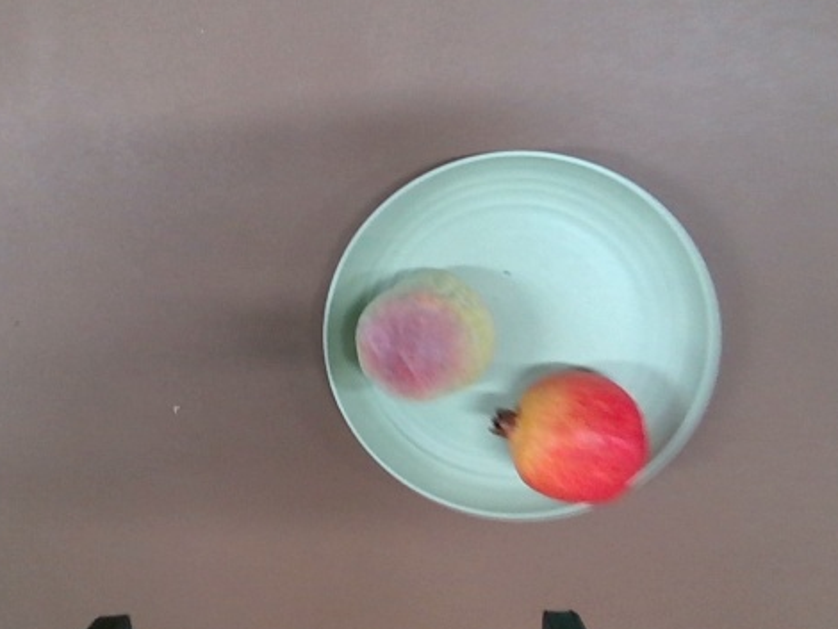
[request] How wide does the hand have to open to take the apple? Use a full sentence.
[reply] In reality, the apple is 0.077 meters wide.
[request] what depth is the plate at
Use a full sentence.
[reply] The plate has a depth from the camera of 0.397 meters.
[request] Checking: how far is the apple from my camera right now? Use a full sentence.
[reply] The camera sees the apple at a depth of 0.368 meters.
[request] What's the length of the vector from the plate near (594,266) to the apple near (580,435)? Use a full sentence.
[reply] The distance from the plate to the apple is 0.101 meters.
